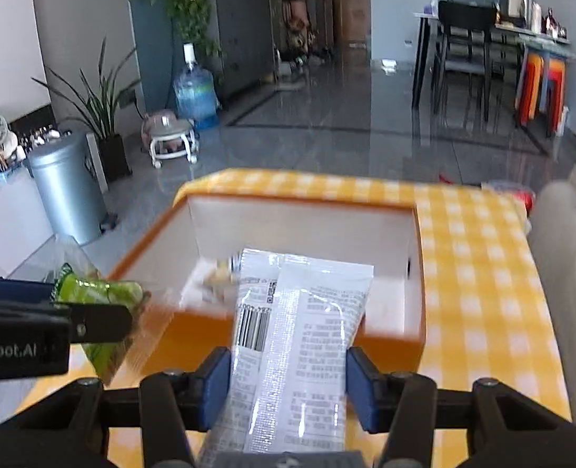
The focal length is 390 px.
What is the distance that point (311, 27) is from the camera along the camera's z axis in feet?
16.07

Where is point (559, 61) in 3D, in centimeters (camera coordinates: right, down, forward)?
(177.2, -117.2, 196.1)

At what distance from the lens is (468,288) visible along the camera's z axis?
47.8cm

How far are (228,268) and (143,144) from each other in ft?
6.26

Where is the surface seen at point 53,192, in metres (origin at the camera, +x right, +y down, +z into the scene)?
(-0.857, -0.164, 1.263)

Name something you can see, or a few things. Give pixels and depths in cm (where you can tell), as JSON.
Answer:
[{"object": "box", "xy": [394, 339], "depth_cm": 27.5}, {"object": "white packet", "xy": [295, 345], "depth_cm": 13.9}, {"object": "green pack", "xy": [100, 297]}]

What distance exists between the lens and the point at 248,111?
283.2 cm

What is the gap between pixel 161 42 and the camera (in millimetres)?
2369

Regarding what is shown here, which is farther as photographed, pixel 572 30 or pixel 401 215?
pixel 572 30

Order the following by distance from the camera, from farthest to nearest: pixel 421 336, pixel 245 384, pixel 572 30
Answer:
pixel 572 30 > pixel 421 336 > pixel 245 384

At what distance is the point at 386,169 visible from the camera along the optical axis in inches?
72.30

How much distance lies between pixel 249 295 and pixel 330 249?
349 mm

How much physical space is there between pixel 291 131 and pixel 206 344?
2166mm

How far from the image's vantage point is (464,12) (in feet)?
7.16

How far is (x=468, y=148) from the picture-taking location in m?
2.07

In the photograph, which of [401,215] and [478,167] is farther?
[478,167]

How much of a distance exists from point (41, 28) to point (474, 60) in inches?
113.03

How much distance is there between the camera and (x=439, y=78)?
2.61 metres
